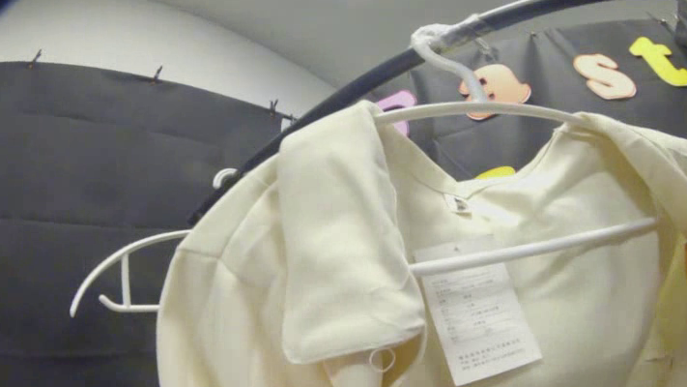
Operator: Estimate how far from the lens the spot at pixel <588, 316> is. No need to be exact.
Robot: 0.12 m
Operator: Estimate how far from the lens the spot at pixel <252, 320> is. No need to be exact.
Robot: 0.14 m
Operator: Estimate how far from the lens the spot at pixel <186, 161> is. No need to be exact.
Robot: 0.99 m
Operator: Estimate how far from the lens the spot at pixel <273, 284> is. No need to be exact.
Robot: 0.14 m
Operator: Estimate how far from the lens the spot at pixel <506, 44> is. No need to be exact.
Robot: 0.93 m
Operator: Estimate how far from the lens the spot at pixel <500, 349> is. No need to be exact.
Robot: 0.12 m
